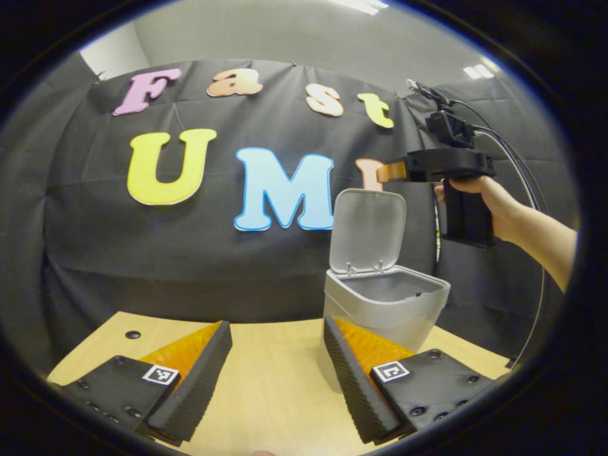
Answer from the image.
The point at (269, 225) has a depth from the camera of 27.9 inches.
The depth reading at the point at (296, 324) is 27.6 inches.
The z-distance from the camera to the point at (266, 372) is 15.7 inches.
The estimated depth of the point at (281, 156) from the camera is 28.7 inches.
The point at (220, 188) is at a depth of 25.6 inches.
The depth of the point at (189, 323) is 23.4 inches.
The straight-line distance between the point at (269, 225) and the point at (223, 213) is 6.6 inches.
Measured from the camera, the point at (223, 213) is 25.8 inches away.
